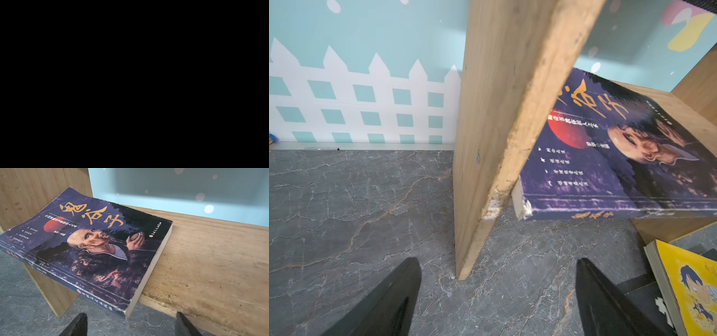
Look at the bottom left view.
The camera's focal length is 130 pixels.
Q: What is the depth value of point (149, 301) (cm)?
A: Estimated at 12 cm.
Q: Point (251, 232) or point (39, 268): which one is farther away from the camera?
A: Farther: point (251, 232)
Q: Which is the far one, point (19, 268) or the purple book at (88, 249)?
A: Point (19, 268) is further away.
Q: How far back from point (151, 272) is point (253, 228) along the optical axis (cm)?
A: It's 8 cm farther away.
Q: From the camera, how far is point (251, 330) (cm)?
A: Estimated at 10 cm.
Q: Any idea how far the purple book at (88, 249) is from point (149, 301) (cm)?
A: 9 cm
